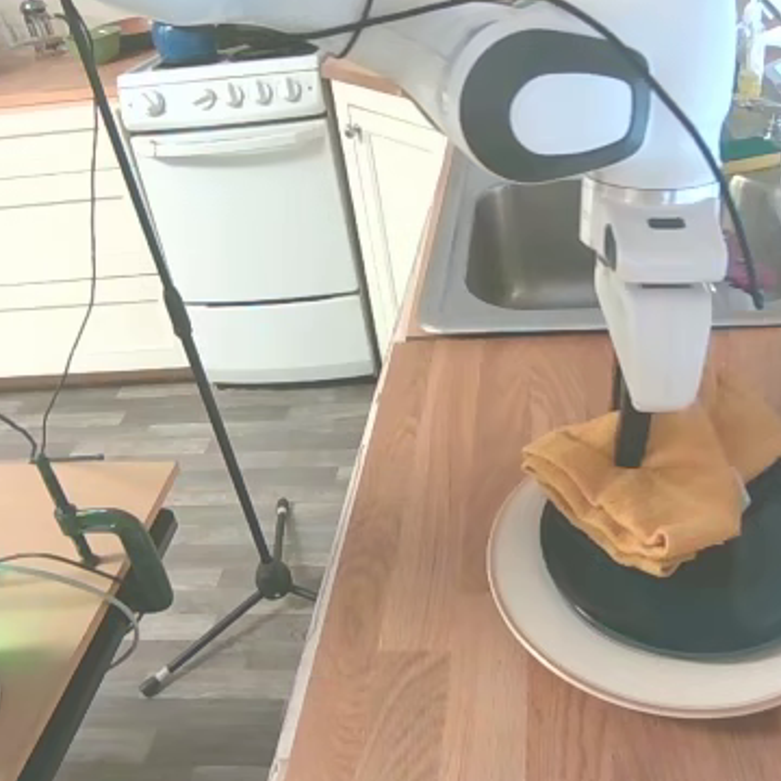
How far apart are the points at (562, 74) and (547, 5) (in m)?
0.054
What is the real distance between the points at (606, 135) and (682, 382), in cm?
15.1
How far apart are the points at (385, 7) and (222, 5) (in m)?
0.127
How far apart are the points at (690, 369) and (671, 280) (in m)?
0.055
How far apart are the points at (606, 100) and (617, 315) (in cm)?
16.7
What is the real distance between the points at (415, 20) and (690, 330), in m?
0.263
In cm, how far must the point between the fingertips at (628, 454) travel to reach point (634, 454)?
1.3
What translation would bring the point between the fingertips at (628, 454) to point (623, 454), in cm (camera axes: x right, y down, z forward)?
-0.6, -0.2, -1.3
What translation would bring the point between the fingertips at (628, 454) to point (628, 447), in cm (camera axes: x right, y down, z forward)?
-0.4, -0.7, -1.7
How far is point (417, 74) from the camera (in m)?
0.552
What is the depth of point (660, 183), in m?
0.504
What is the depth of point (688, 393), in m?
0.500
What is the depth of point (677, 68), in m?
0.475
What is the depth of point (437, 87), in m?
0.513
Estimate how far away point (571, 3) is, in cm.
46.6
